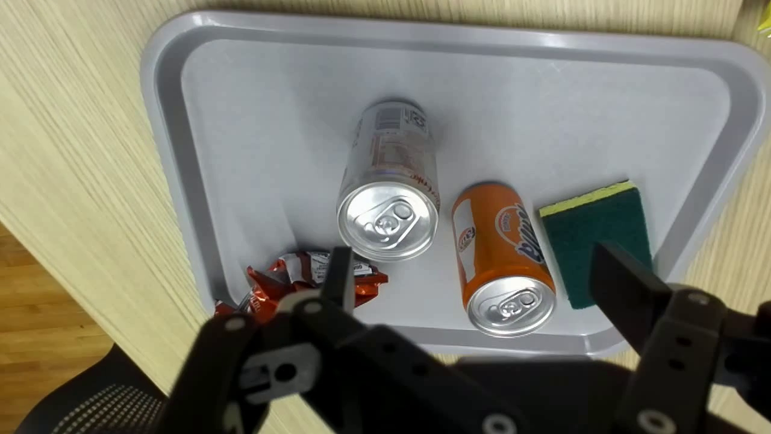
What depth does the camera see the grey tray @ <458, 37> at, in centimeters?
It's 25.8 centimeters away.

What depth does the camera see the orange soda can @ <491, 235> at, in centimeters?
It's 27.8 centimeters away.

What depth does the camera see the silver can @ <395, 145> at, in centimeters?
It's 24.5 centimeters away.

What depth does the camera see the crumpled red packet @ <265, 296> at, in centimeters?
It's 33.1 centimeters away.

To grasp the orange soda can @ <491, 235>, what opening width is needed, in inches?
Best guess: 2.0 inches.

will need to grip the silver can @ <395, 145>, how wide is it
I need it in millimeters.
I'd put it at 52 millimeters.

